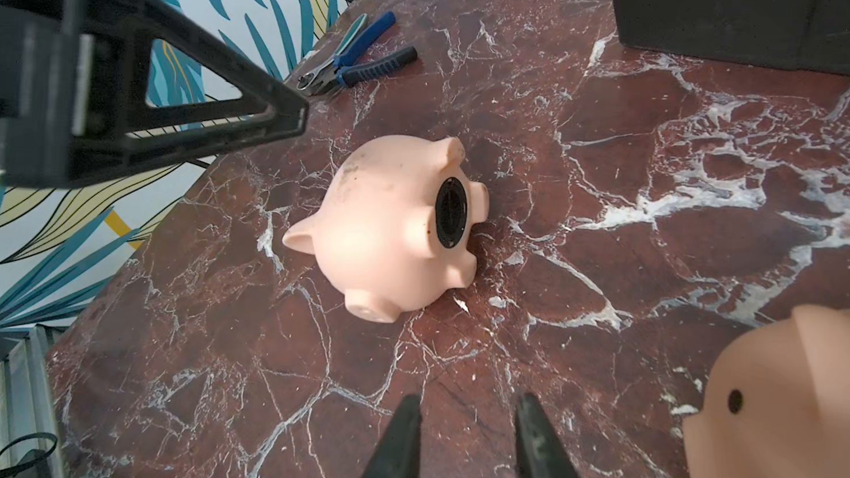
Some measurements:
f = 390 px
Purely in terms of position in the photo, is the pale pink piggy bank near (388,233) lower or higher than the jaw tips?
higher
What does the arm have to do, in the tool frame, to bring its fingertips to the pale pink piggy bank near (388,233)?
left 4.6 centimeters, down 3.3 centimeters and forward 12.8 centimeters
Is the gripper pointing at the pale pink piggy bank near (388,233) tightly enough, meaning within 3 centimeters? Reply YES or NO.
NO
